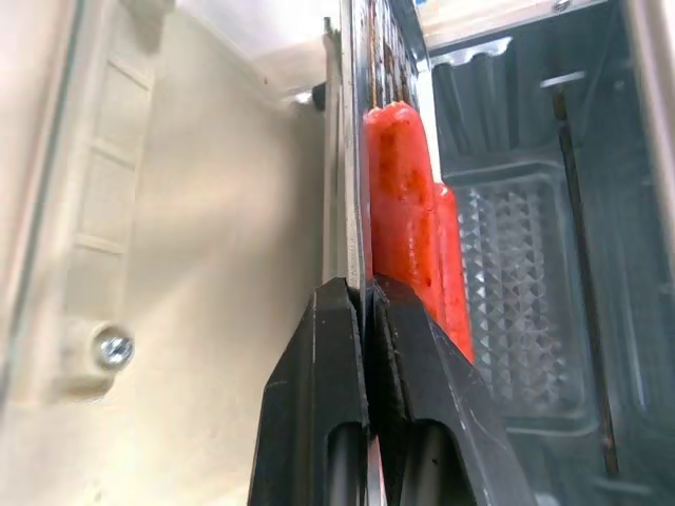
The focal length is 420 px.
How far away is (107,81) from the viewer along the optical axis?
0.161 metres

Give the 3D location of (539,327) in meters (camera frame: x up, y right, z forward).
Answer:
(-0.058, 0.158, 0.317)

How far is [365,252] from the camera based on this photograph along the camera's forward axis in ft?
0.310

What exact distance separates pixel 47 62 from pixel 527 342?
0.332m

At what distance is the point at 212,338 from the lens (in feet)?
0.651

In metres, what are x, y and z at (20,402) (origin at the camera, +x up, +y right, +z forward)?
(-0.044, -0.091, 0.120)

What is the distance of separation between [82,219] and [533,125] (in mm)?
299

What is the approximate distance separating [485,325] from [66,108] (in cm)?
30.8

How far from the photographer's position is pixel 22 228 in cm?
12.6

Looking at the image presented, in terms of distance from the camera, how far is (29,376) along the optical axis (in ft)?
0.401

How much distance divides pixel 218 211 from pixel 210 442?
11.1 centimetres

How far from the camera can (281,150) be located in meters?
0.283

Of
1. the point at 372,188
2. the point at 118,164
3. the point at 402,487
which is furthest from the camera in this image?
the point at 118,164

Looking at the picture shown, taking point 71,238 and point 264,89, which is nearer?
point 71,238

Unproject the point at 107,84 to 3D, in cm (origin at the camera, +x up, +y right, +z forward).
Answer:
(6.5, -8.8, 16.0)

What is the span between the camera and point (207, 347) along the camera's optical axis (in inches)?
7.63

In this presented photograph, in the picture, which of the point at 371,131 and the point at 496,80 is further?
the point at 496,80

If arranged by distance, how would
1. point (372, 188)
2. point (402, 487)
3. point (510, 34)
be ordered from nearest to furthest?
point (402, 487), point (372, 188), point (510, 34)

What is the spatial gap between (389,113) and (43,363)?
126 mm

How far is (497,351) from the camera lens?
1.068ft

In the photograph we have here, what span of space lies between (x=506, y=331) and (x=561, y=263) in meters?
0.067

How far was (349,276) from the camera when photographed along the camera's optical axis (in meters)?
0.090

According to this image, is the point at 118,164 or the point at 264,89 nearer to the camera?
the point at 118,164
